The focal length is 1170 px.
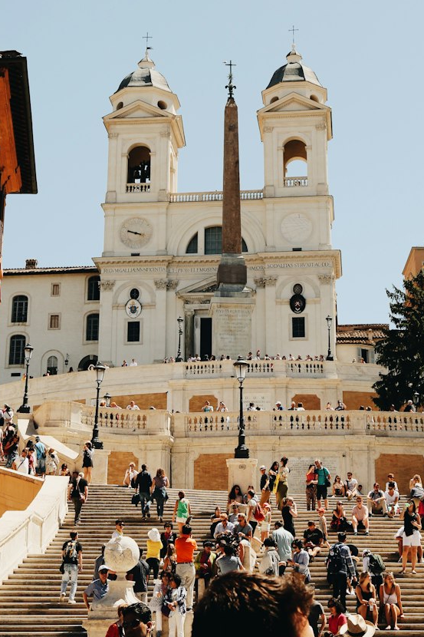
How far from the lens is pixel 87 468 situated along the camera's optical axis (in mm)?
35494

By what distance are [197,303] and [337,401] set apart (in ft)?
66.6

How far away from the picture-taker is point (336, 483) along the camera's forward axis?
115 ft

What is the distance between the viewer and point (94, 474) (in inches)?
1486

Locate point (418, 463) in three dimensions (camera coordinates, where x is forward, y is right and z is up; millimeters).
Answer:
(42046, 7388, -5190)

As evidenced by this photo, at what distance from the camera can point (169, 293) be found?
75481 mm

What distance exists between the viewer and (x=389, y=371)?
61966mm

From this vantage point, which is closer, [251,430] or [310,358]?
[251,430]

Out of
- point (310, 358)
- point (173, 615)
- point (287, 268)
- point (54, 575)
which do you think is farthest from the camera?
point (287, 268)

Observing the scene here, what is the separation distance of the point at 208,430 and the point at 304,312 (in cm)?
3225

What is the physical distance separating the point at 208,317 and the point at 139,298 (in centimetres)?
459

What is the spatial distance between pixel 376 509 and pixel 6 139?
14.1 metres

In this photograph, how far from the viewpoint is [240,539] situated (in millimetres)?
22412

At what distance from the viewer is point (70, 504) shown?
31.6 metres

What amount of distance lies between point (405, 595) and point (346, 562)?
1.99m

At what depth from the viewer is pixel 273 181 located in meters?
78.3

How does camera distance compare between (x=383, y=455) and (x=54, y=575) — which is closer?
(x=54, y=575)

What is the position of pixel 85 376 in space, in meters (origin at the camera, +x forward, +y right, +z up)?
(60.24, -6.49, -2.96)

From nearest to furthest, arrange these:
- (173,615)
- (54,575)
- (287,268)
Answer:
(173,615) < (54,575) < (287,268)

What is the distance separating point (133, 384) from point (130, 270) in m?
19.2

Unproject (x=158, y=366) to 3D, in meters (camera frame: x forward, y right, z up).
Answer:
(57.79, -2.64, -2.35)

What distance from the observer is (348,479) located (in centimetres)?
3849

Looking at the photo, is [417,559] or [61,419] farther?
[61,419]
